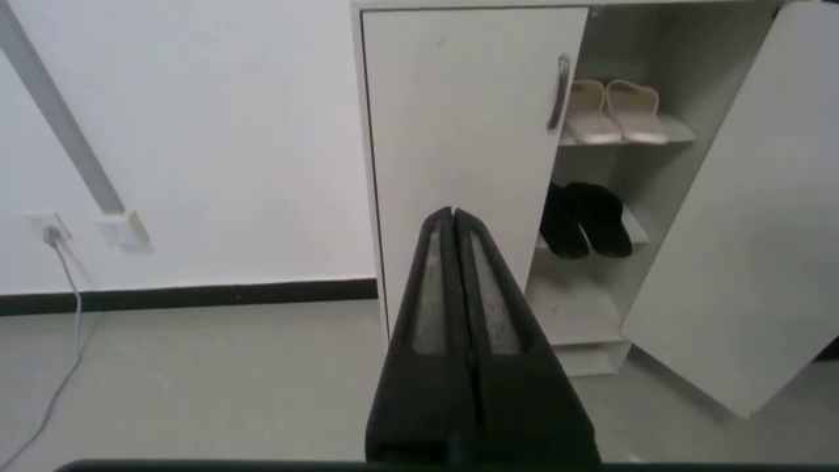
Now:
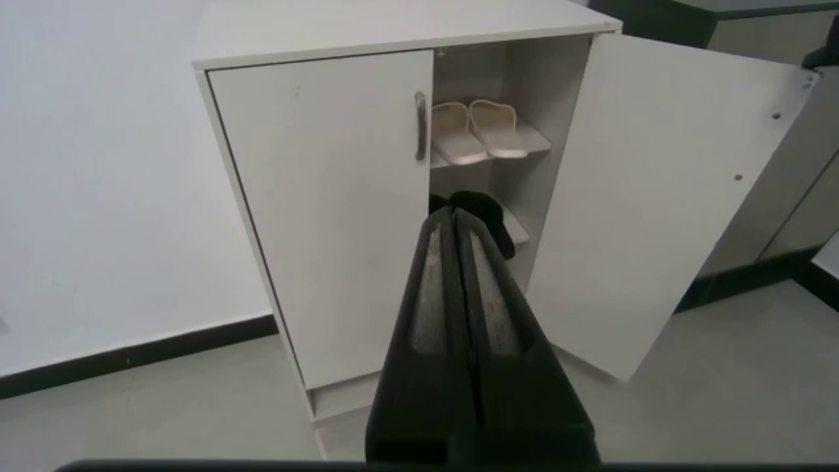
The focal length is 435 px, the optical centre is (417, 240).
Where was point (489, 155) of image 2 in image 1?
[624, 138]
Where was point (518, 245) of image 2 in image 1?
[636, 245]
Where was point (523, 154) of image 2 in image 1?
[664, 140]
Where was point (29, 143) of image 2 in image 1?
[194, 85]
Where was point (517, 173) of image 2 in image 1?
[645, 168]
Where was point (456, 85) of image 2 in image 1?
[595, 66]
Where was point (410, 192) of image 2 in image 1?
[534, 163]
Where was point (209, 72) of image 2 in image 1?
[363, 13]
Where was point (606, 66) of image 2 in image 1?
[791, 41]
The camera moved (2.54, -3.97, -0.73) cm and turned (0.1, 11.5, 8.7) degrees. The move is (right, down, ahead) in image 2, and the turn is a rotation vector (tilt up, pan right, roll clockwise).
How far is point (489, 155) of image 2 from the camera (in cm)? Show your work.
Same point in image 1: (624, 138)
Lens distortion: small
Without the rotation = (624, 138) rotated by (-0.1, -11.5, -8.7) degrees = (509, 124)
Disparity in y = 124 - 155 = -31 px
Pixels from centre = 124 - 240 = -116 px
Depth = (focal length * move down - pixels from centre * move ahead) / disparity = (435 * (-3.97) - (-116) * (-0.73)) / (-31) = (-1726.95 - 84.68) / (-31) = -1811.63 / (-31) = 58.4 cm
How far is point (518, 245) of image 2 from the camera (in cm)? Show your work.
Same point in image 1: (636, 245)
Lens distortion: small
Without the rotation = (636, 245) rotated by (-0.1, -11.5, -8.7) degrees = (534, 221)
Disparity in y = 221 - 245 = -24 px
Pixels from centre = 221 - 240 = -19 px
Depth = (focal length * move down - pixels from centre * move ahead) / disparity = (435 * (-3.97) - (-19) * (-0.73)) / (-24) = (-1726.95 - 13.87) / (-24) = -1740.82 / (-24) = 72.5 cm
